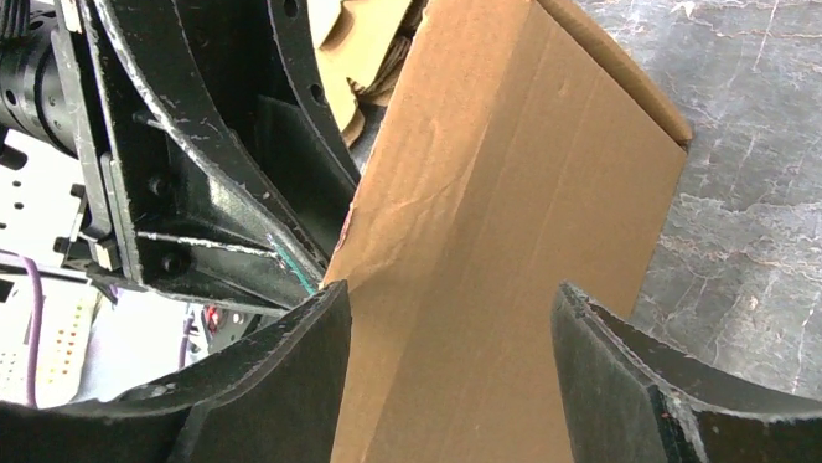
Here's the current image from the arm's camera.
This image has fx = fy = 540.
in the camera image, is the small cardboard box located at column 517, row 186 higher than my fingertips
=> yes
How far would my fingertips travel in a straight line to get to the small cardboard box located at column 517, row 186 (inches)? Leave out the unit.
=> 1.9
